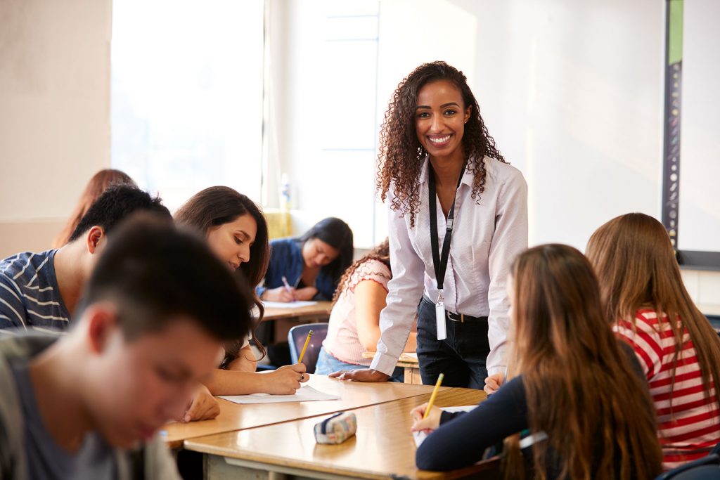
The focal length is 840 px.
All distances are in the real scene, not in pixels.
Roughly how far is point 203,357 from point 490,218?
1.83m

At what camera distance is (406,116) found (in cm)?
283

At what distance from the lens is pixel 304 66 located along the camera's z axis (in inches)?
268

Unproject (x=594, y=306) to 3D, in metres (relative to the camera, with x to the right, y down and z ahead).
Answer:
(0.51, 0.14, 1.83)

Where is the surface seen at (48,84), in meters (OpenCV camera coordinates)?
(-1.71, -0.85, 4.58)

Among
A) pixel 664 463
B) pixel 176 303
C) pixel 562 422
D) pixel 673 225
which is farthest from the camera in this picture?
pixel 673 225

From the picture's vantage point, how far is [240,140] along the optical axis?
675 cm

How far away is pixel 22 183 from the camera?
4.46 m

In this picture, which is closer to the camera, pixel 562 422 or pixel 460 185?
pixel 562 422

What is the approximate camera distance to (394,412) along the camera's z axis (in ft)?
7.98

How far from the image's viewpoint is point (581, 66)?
19.2 feet

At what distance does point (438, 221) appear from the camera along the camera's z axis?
283 cm

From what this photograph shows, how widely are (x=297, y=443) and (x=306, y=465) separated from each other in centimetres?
16

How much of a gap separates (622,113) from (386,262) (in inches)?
110

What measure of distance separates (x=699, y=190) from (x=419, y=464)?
4.22m

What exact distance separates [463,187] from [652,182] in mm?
3307

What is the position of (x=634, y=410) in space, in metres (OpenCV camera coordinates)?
(0.59, 0.37, 1.80)

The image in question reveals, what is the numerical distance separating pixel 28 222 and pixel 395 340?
248 centimetres

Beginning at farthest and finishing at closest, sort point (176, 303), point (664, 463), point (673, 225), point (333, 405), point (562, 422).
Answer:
point (673, 225), point (333, 405), point (664, 463), point (562, 422), point (176, 303)

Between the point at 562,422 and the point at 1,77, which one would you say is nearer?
the point at 562,422

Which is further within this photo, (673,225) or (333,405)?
(673,225)

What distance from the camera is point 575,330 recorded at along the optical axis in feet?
5.89

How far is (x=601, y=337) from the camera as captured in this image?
1.82 m
